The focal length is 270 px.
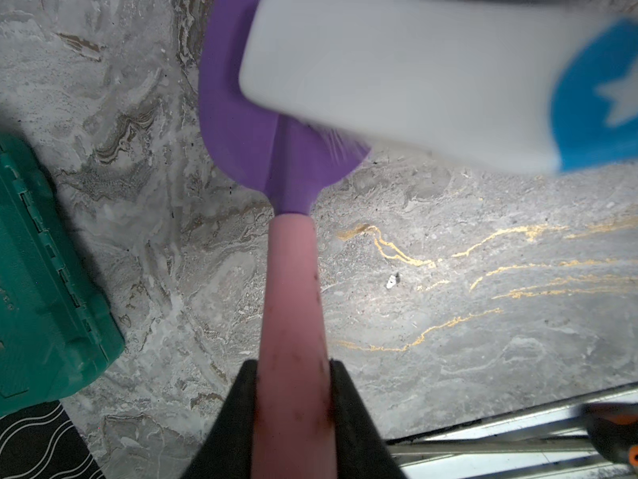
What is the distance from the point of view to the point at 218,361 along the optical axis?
261 millimetres

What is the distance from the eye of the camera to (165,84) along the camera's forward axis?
8.12 inches

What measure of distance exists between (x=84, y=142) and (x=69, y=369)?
19.5 centimetres

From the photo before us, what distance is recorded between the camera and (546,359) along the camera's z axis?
206mm

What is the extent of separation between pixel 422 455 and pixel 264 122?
272 millimetres

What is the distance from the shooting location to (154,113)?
0.214m

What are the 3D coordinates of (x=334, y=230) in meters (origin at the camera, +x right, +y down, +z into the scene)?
(0.011, -0.008, 0.210)

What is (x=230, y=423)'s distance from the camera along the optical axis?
0.061 metres

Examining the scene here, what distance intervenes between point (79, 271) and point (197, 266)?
12.5 cm

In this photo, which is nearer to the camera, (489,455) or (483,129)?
(483,129)

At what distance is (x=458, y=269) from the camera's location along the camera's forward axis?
0.201 meters

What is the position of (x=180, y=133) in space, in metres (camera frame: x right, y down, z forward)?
(-0.118, -0.084, 0.214)

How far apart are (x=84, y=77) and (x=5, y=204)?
12.5 centimetres

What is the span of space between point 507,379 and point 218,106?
0.256 metres

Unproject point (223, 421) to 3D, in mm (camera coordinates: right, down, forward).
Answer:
(-22, 39, 61)

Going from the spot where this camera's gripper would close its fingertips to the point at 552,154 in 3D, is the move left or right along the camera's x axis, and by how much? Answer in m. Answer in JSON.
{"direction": "right", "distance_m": 0.057}

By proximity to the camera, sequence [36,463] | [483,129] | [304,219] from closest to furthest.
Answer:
[483,129] → [304,219] → [36,463]

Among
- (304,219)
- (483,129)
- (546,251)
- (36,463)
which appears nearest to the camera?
(483,129)

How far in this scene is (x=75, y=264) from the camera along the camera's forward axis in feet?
0.810

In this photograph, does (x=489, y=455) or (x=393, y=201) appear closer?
(x=393, y=201)

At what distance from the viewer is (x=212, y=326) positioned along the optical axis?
0.828ft

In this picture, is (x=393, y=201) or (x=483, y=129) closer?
(x=483, y=129)

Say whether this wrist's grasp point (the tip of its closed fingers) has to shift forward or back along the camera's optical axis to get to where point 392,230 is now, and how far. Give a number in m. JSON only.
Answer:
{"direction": "forward", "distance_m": 0.106}

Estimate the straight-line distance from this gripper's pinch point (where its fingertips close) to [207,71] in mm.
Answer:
115

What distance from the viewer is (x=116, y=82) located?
213mm

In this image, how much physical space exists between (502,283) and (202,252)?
23.7cm

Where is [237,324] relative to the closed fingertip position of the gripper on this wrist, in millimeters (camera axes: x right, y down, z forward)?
(-69, 27, 150)
